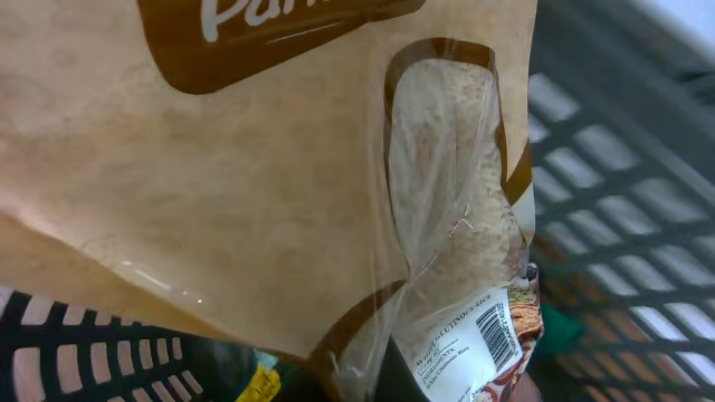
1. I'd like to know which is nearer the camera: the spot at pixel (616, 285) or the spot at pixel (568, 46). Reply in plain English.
Looks like the spot at pixel (568, 46).
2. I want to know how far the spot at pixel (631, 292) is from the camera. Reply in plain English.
Around 214 millimeters.
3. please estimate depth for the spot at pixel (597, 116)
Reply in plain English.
Depth: 165 millimeters.
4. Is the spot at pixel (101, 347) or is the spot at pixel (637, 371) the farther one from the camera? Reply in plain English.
Probably the spot at pixel (637, 371).
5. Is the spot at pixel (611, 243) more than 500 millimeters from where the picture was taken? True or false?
false
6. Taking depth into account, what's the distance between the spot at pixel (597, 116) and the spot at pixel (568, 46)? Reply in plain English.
Roughly 35 millimeters.
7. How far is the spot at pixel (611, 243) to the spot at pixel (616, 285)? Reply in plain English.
I'd say 36 millimeters.
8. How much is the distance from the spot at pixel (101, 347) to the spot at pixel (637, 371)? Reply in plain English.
Around 346 millimeters, point to point.
